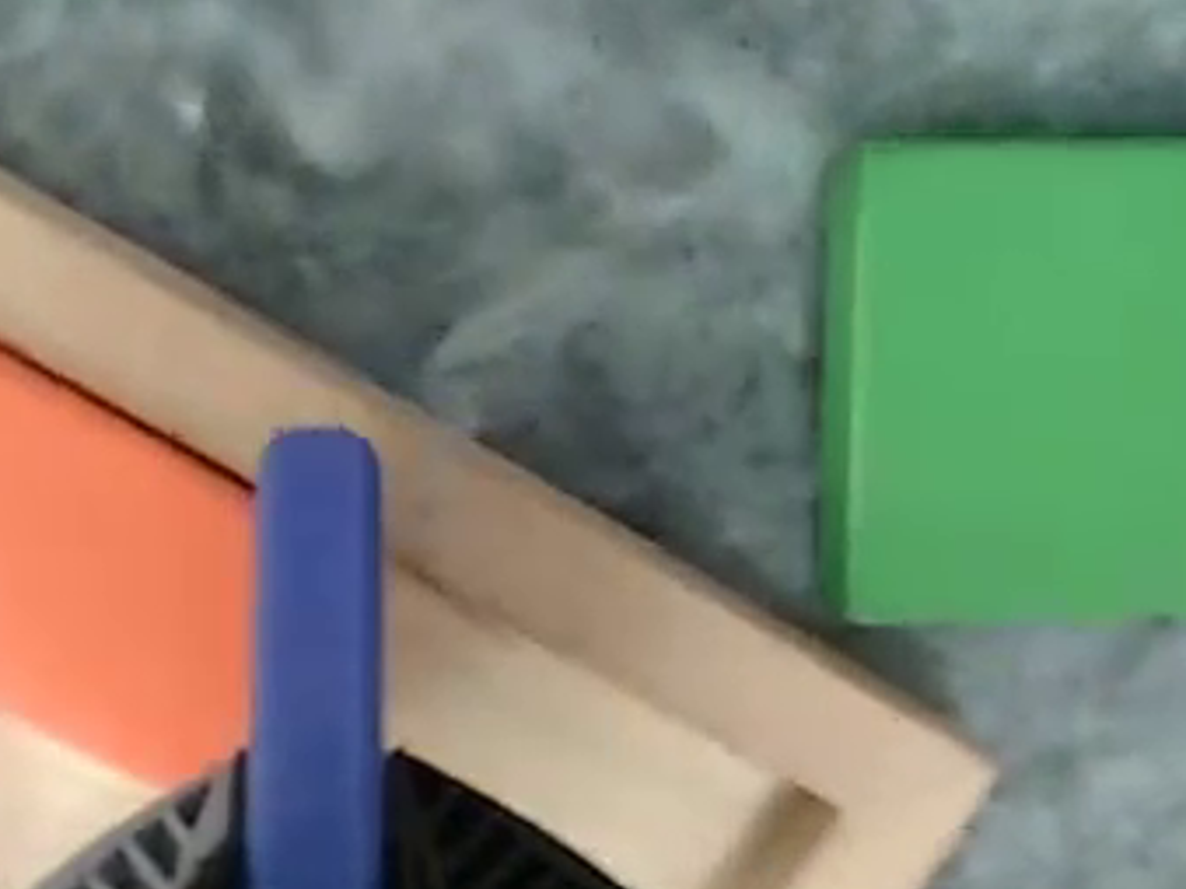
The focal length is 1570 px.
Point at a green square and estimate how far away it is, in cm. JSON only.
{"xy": [1068, 323], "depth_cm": 11.7}
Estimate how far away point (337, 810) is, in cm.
10.3
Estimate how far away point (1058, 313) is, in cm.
11.7
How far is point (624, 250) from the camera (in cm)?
12.3
